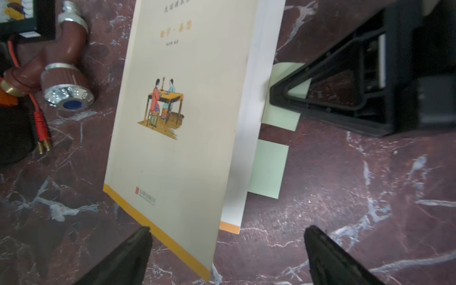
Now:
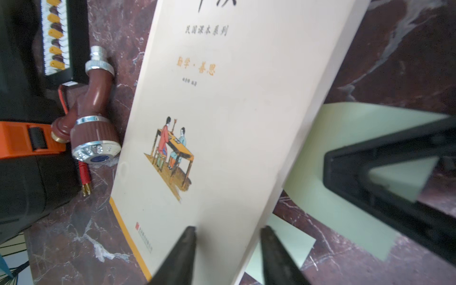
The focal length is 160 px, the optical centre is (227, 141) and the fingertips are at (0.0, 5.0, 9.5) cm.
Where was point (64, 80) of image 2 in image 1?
[23, 29]
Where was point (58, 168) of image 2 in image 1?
[10, 120]
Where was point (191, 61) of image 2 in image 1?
[171, 28]
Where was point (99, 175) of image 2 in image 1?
[62, 131]
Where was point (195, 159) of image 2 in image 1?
[184, 96]
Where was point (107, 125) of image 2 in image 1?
[81, 76]
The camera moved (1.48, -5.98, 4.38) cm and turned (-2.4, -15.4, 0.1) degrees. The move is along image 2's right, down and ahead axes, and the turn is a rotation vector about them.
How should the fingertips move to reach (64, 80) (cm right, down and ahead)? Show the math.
In image 1: (23, 29)
Lens distortion: small
Without the rotation = (23, 29) rotated by (2.4, 15.4, -0.1) degrees = (105, 47)
Shift in x = 105 − 64 = 41 px
Pixels from centre = 105 − 227 = -122 px
Depth = (focal length × move right − pixels from centre × move ahead) ÷ shift = (160 × 1.48 − (-122) × 4.38) ÷ 41 = (236.8 − (-534.36)) ÷ 41 = 771.16 ÷ 41 = 18.8 cm
Right of the camera ≈ -19.2 cm
Down from the camera ≈ -6.8 cm
From the fingertips = (right, down, depth) − fingertips = (-19.2, -6.8, 18.8) − (0.0, 5.0, 9.5) = (-19.2, -11.8, 9.3) cm
Is that point where the fingertips would close? no
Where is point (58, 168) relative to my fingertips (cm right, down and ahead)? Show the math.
In image 1: (10, 120)
Lens distortion: small
Without the rotation = (10, 120) rotated by (2.4, 15.4, -0.1) degrees = (100, 119)
Shift in y = 119 − 168 = -49 px
Pixels from centre = 119 − 141 = -22 px
Depth = (focal length × move down − pixels from centre × move ahead) ÷ shift = (160 × (-5.98) − (-22) × 4.38) ÷ (-49) = (-956.8 − (-96.36)) ÷ (-49) = -860.44 ÷ (-49) = 17.6 cm
Right of the camera ≈ -18.7 cm
Down from the camera ≈ 2.8 cm
From the fingertips = (right, down, depth) − fingertips = (-18.7, 2.8, 17.6) − (0.0, 5.0, 9.5) = (-18.7, -2.2, 8.1) cm
Is that point where the fingertips would close? no
